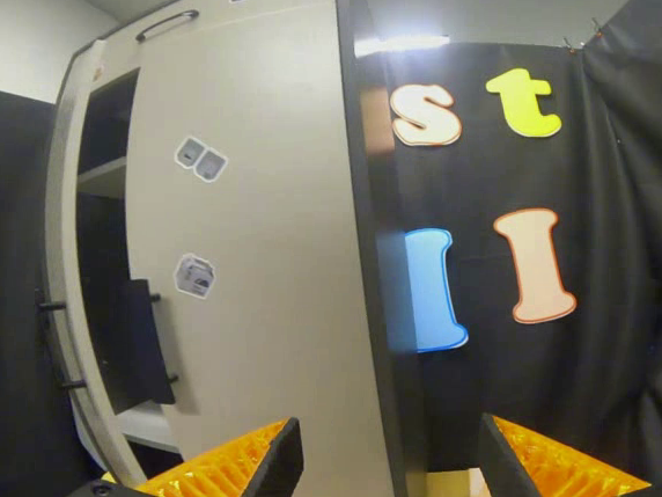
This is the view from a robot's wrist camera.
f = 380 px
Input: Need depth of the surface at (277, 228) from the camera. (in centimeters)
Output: About 33 centimeters.
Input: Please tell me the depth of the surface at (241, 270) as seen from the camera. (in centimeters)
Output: About 34 centimeters.
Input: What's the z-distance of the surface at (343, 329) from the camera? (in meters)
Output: About 0.31 meters.
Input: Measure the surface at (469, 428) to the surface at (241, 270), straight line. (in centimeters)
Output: About 72 centimeters.
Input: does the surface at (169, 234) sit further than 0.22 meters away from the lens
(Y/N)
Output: Y.
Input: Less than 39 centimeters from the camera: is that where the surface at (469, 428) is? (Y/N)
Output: N.
